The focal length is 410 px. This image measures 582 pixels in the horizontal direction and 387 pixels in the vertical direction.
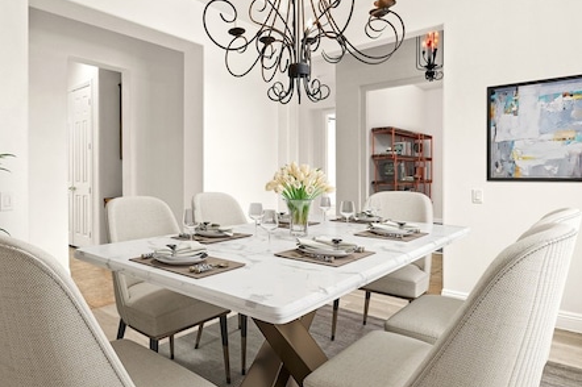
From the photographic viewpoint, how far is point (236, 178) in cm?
418

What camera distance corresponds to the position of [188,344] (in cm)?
256

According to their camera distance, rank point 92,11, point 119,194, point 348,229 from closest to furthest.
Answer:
point 348,229, point 92,11, point 119,194

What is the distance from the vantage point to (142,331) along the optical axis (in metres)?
1.80

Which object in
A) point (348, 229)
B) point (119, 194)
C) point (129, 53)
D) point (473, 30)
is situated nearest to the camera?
point (348, 229)

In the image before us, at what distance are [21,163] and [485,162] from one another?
3262 millimetres

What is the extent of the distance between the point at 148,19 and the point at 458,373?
320cm

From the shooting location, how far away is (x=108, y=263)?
57.6 inches

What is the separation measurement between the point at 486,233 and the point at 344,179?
102 inches

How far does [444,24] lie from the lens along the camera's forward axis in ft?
11.3

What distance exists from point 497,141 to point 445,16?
3.61 feet

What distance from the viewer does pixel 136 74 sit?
4319 mm

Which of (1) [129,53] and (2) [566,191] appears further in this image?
(1) [129,53]

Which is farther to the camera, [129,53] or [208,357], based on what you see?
[129,53]

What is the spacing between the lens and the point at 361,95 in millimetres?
5535

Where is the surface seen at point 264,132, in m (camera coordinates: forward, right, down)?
(4.51, -0.31, -0.68)

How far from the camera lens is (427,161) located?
867cm

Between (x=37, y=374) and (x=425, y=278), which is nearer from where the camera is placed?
(x=37, y=374)

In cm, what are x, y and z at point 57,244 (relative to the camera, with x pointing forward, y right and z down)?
(375, -222, 48)

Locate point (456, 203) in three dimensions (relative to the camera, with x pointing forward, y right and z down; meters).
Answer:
(3.45, 1.31, 0.07)

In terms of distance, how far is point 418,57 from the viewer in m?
5.10

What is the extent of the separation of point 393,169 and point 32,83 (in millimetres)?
5230

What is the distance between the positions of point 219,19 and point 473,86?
2296 mm
